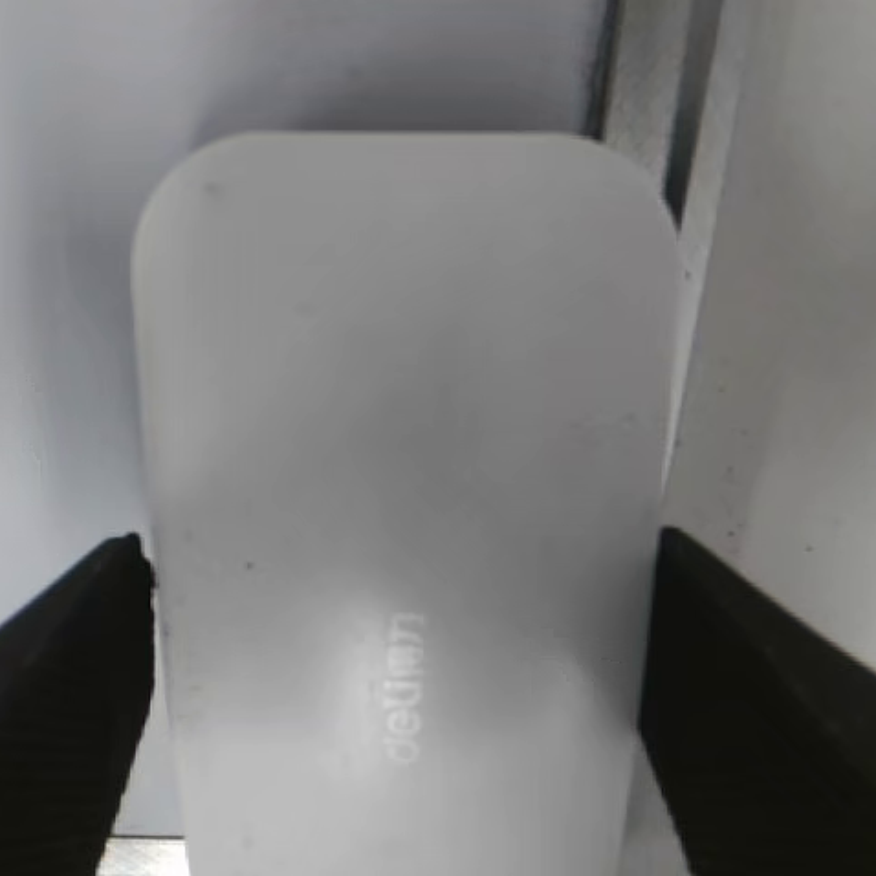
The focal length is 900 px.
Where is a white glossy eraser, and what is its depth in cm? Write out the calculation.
Location: (404, 455)
Endpoints: (151, 503), (658, 503)
Span in the image = 658 − 151 = 507 px
Physical span ≈ 5.8 cm
Depth = focal length × physical span ÷ span in the image = 900 × 5.8 ÷ 507 = 10.3 cm
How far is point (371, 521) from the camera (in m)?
0.103
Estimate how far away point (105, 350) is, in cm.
13.7
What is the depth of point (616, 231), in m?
0.097
